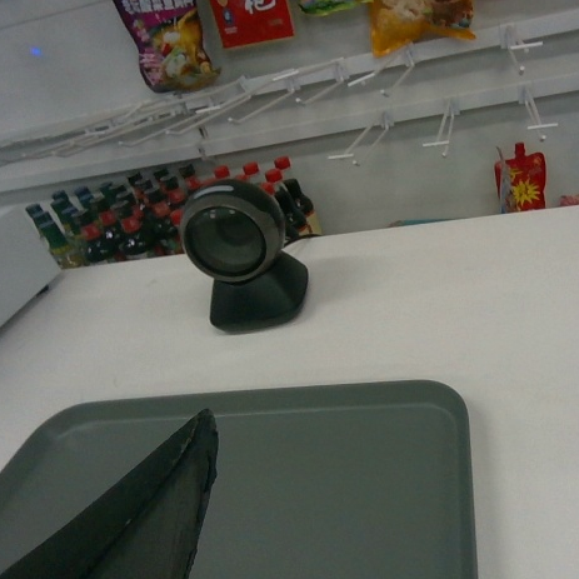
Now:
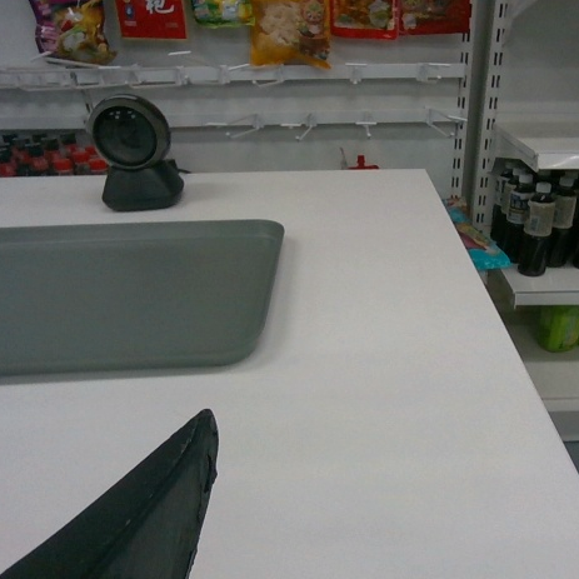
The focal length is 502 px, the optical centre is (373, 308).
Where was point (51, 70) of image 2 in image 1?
[160, 102]
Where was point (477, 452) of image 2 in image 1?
out of view
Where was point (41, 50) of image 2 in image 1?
[147, 81]
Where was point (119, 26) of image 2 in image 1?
[219, 36]
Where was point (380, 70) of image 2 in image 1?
[543, 25]
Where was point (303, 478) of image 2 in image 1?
out of view
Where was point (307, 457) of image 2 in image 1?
out of view
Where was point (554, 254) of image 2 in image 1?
out of view
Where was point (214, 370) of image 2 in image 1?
out of view
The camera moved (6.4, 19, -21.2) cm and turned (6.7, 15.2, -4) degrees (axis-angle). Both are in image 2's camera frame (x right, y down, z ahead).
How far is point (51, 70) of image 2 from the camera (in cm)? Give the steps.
In image 1: (160, 102)
Lens distortion: small
Corrected for the turn = (160, 102) rotated by (-6.7, -15.2, 4) degrees = (9, 120)
Parallax in y = 120 - 70 = 50 px
Pixels from centre = 120 - 308 = -188 px
Depth = (focal length × move down - pixels from centre × move ahead) / parallax = (502 × 19 - (-188) × (-21.2)) / 50 = (9538 - 3985.6) / 50 = 5552.4 / 50 = 111.0 cm
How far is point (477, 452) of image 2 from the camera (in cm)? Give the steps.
In image 1: out of view, so can't triangulate
Depth ≈ 28.9 cm
